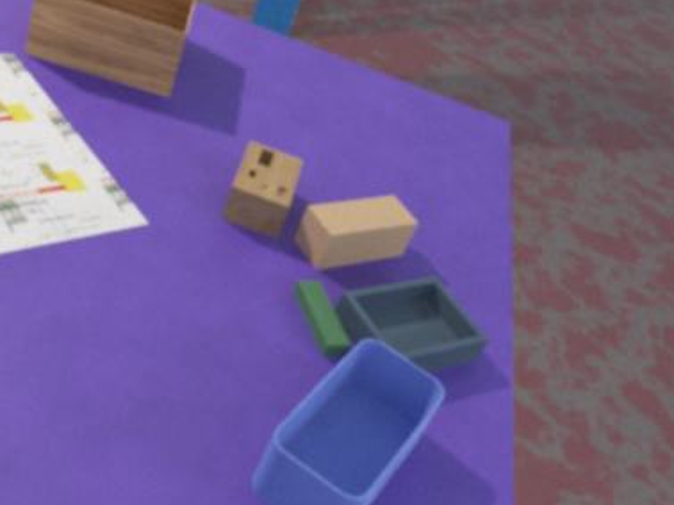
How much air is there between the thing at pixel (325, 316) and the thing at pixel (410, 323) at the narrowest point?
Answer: 0.7 cm
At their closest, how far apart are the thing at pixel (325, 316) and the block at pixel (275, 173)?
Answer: 7.7 cm
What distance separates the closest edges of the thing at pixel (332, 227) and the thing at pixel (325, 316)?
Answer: 3.4 cm
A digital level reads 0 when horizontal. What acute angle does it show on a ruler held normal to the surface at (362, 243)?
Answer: 0°
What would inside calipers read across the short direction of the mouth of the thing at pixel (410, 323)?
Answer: 7.5 cm
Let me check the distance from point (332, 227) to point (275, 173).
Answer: 9.2 cm
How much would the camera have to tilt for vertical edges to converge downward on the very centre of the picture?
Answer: 54°
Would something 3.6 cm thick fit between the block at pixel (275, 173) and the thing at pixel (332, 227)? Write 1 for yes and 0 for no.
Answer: 0
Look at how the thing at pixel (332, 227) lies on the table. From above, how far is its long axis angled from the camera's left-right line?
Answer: 34°
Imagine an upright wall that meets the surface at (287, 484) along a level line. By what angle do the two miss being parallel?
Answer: 0°
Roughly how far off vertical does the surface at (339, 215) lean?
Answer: 90°
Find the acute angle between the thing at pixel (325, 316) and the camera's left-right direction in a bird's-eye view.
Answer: 69°
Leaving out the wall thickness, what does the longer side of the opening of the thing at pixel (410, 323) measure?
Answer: 10.4 cm
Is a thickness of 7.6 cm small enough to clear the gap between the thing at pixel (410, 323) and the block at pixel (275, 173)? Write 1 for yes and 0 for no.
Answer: 1
